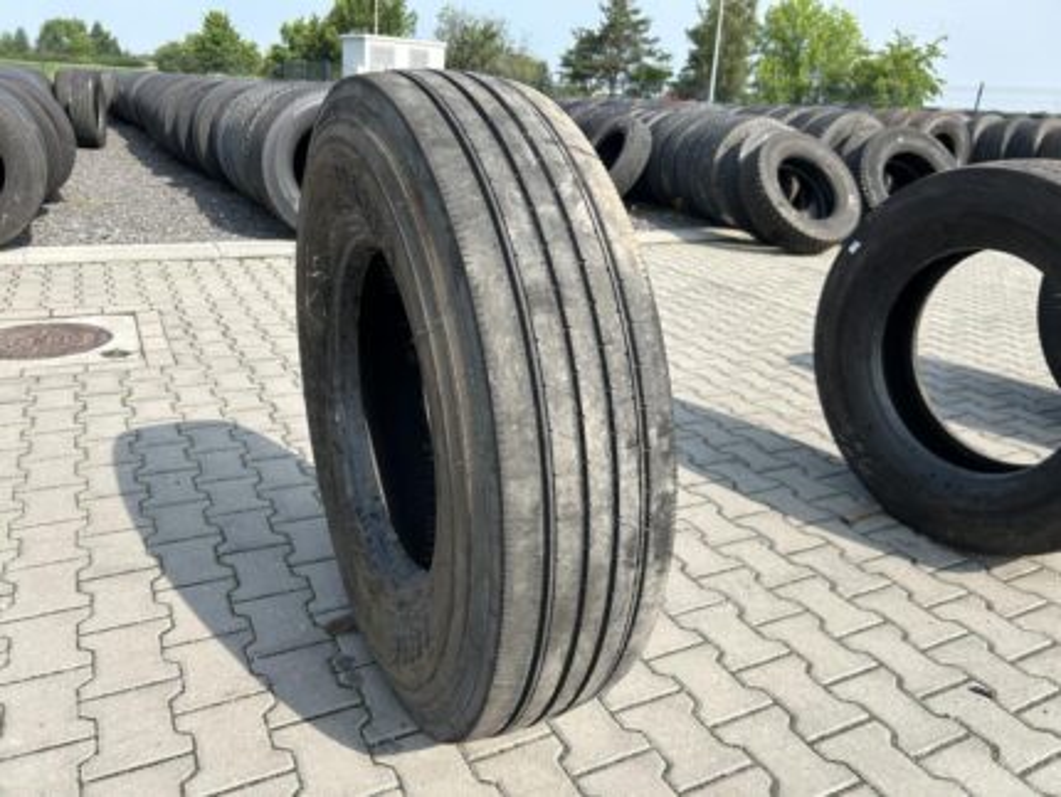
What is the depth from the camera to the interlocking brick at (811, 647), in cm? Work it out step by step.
Edges: (760, 627), (875, 664)
Real size parallel to the image plane ≈ 25.3 cm
Apparent size = √((875 − 760)² + (664 − 627)²) = 121 px
Focal length ≈ 800 px
Depth = focal length × real size ÷ apparent size = 800 × 25.3 ÷ 121 = 167.3 cm
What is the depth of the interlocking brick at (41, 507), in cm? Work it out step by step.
Edges: (10, 517), (85, 511)
Real size parallel to the image plane ≈ 18.9 cm
Apparent size = √((85 − 10)² + (517 − 511)²) = 75 px
Depth = focal length × real size ÷ apparent size = 800 × 18.9 ÷ 75 = 201.6 cm
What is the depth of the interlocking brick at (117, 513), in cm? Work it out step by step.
Edges: (87, 514), (139, 514)
Real size parallel to the image plane ≈ 13.0 cm
Apparent size = 139 − 87 = 52 px
Depth = focal length × real size ÷ apparent size = 800 × 13.0 ÷ 52 = 200.0 cm
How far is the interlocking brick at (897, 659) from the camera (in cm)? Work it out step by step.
Edges: (843, 639), (966, 680)
Real size parallel to the image plane ≈ 26.7 cm
Apparent size = √((966 − 843)² + (680 − 639)²) = 130 px
Depth = focal length × real size ÷ apparent size = 800 × 26.7 ÷ 130 = 164.3 cm
